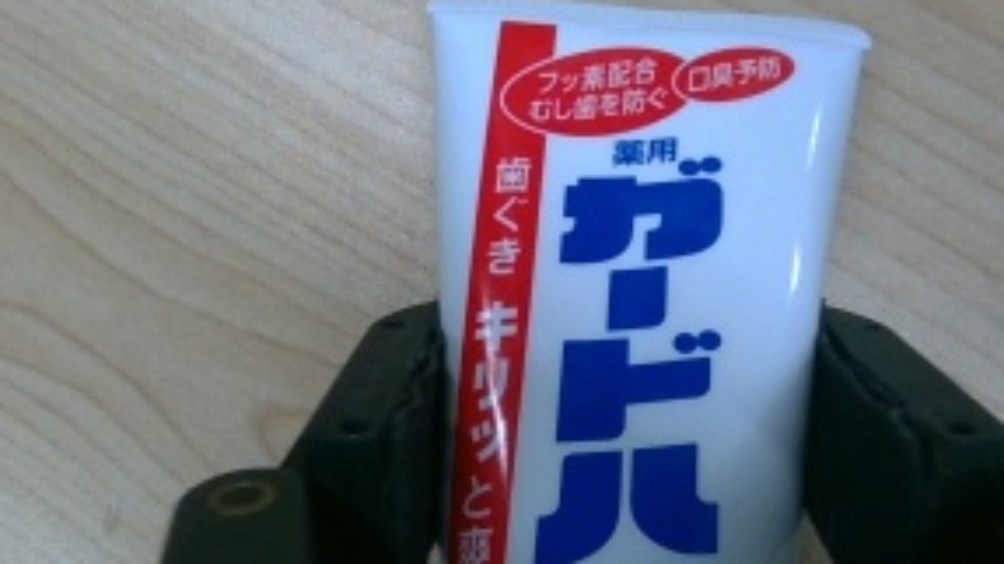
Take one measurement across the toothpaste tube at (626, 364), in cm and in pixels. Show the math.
Actual size ≈ 3.8 cm
Edges: (449, 364), (809, 364)
Size in the image = 809 - 449 = 360 px
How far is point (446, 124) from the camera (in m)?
0.089
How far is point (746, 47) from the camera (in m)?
0.093
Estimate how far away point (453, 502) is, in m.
0.076
